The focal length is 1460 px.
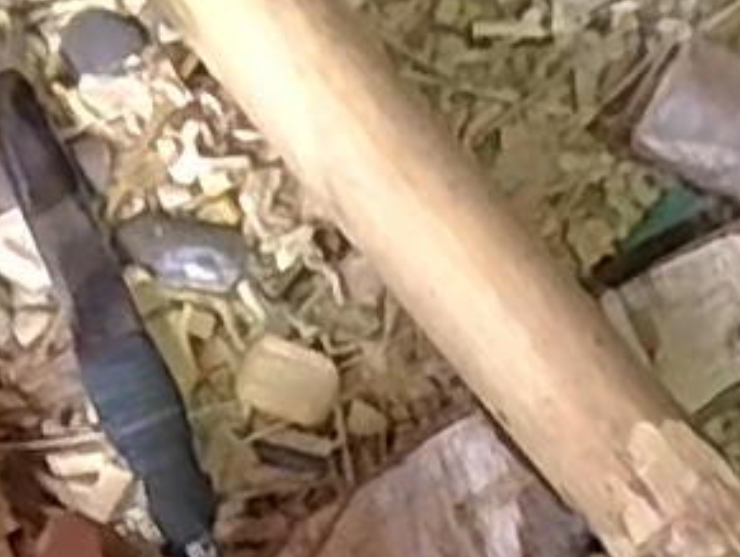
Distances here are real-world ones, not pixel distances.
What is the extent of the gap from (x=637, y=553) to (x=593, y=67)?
0.952 ft

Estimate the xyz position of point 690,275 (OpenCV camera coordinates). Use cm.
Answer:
(14.5, -0.1, 67.0)

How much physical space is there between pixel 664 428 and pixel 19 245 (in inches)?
12.11

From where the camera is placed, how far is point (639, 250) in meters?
0.722

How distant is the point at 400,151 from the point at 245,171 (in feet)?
0.404

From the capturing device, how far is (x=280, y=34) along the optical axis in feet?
2.069

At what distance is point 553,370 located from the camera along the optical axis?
58.5 cm

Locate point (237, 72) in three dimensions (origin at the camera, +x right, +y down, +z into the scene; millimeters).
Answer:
(-58, -90, 640)

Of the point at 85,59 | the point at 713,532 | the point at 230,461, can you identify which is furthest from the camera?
the point at 85,59

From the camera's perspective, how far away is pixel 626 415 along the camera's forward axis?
57.7cm

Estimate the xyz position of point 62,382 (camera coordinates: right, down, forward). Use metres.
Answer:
(-0.141, 0.048, 0.663)

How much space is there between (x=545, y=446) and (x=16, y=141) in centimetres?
29.6

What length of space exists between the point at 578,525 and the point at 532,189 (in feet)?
0.627

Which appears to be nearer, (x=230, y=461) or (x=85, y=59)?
(x=230, y=461)

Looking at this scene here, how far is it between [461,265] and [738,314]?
14.2 centimetres

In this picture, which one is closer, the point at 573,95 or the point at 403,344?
the point at 403,344

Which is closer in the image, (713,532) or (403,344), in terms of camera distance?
(713,532)

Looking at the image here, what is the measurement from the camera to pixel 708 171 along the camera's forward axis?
0.695 meters

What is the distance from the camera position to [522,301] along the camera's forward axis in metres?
0.590

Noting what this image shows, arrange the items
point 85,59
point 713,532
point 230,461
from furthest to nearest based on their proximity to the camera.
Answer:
point 85,59 > point 230,461 > point 713,532

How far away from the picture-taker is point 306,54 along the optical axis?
627 millimetres

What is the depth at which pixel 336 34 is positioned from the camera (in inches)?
24.69

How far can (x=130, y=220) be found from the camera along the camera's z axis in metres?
0.695
